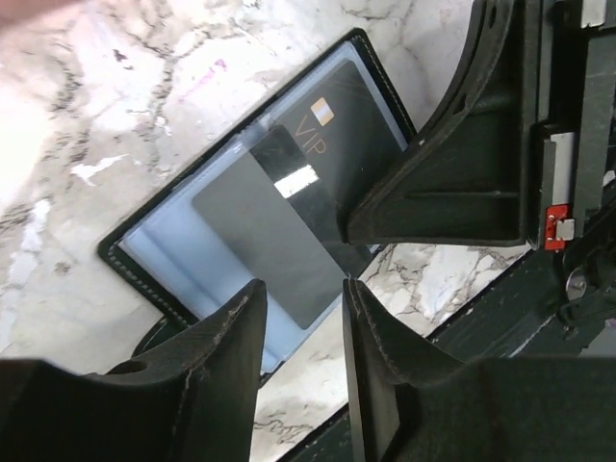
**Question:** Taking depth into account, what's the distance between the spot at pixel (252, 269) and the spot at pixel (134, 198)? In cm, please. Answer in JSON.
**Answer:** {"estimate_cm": 5.9}

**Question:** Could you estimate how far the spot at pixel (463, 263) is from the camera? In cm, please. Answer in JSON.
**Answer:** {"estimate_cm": 27.4}

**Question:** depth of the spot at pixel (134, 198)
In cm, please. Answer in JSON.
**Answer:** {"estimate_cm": 17.3}

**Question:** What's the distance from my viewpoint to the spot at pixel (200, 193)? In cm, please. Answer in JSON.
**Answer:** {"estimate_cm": 18.2}

